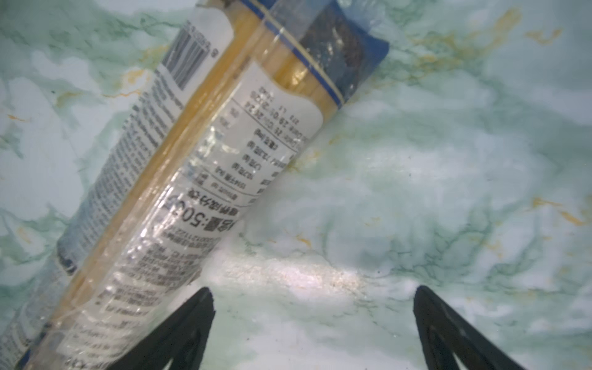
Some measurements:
Before approaching the loose bag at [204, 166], the arm must first move 4.0 centimeters left and 5.6 centimeters up.
In the gripper's forward direction, the gap from the tips to the loose bag measures 1.3 centimeters.
